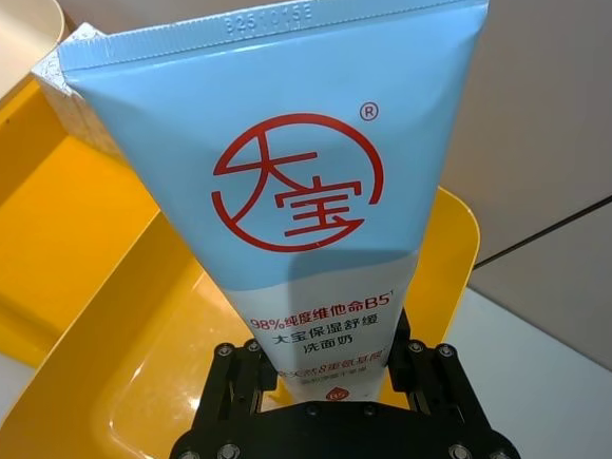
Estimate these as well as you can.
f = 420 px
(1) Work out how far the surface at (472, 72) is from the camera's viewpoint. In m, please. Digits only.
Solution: 0.216
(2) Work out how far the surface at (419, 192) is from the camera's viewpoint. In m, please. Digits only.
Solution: 0.096
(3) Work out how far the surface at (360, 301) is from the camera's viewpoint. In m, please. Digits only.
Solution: 0.122
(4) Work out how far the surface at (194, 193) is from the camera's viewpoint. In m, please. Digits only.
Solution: 0.087
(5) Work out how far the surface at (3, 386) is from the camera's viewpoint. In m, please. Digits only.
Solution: 0.332
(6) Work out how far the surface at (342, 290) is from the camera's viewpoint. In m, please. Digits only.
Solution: 0.117
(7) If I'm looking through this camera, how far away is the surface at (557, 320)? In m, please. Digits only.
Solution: 0.368
